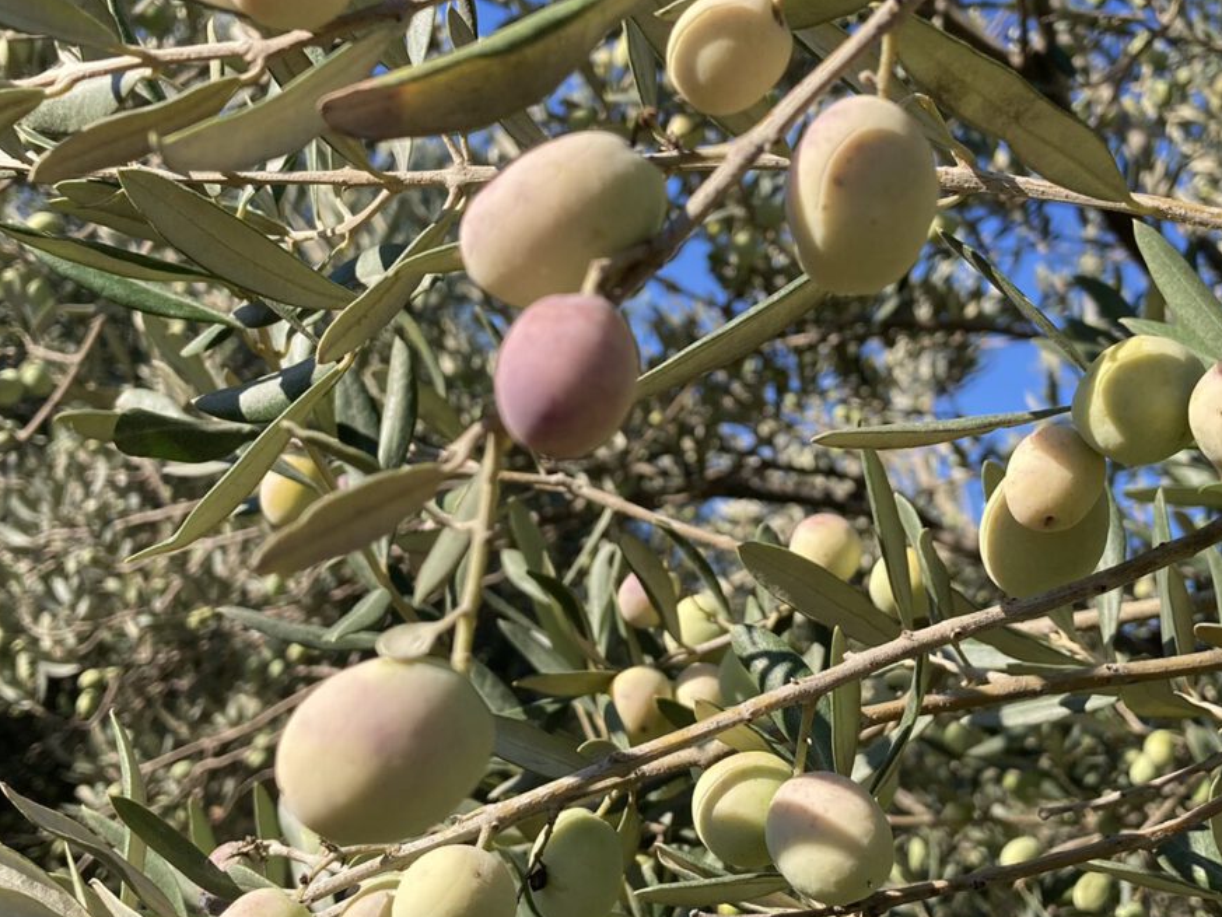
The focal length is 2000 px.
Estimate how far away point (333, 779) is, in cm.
20.0
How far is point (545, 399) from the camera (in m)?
0.18
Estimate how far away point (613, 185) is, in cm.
19.3
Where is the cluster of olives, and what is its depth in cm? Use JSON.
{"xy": [1162, 423], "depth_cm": 26.7}
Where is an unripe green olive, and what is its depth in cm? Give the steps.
Pixel: (382, 751)
Opposite edges: (280, 795), (485, 704)
Span in the image = sqrt((485 - 280)^2 + (795 - 704)^2) = 224 px
True span: about 2.3 cm
Distance from the camera = focal length * true span / span in the image = 2000 * 2.3 / 224 = 20.5 cm
